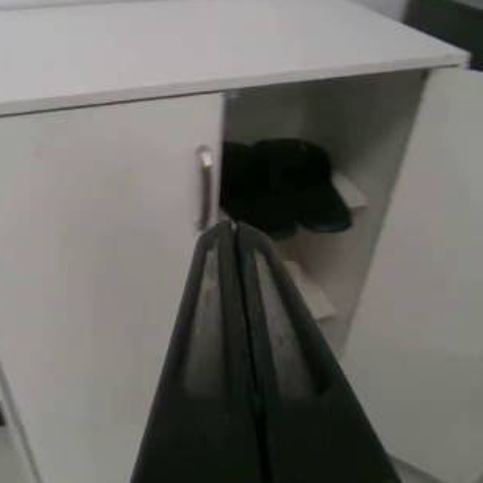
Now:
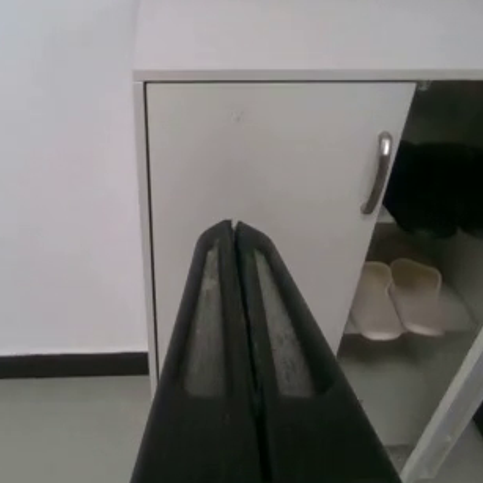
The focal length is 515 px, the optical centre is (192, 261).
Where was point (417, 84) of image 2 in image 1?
[224, 93]
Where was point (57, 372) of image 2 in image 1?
out of view
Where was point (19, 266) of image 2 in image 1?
out of view
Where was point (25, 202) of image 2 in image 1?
out of view
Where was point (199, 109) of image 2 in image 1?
out of view
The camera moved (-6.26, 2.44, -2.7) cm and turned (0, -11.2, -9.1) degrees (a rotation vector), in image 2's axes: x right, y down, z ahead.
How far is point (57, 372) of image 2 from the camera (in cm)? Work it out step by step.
In image 1: out of view, so can't triangulate
Depth by eye ≈ 101.7 cm
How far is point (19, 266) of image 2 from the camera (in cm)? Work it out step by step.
In image 1: out of view, so can't triangulate
Depth by eye ≈ 85.1 cm
